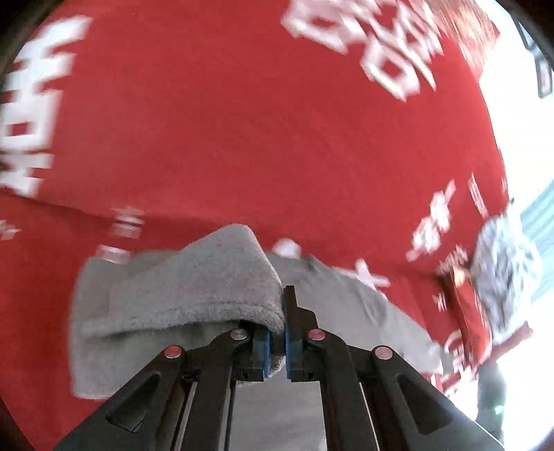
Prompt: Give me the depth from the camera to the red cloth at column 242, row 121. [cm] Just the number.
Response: 19.5

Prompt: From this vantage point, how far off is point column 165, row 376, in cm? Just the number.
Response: 5.1

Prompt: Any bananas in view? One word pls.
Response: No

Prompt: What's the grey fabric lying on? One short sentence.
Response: It's lying on a red surface with white patterns.

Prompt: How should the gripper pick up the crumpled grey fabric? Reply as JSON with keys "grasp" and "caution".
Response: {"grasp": "pinch a raised fold and lift slowly", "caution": "avoid grabbing the material underneath"}

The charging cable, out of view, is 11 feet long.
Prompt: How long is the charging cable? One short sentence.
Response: The charging cable is 11 feet long.

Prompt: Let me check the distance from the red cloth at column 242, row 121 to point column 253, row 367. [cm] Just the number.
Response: 20.9

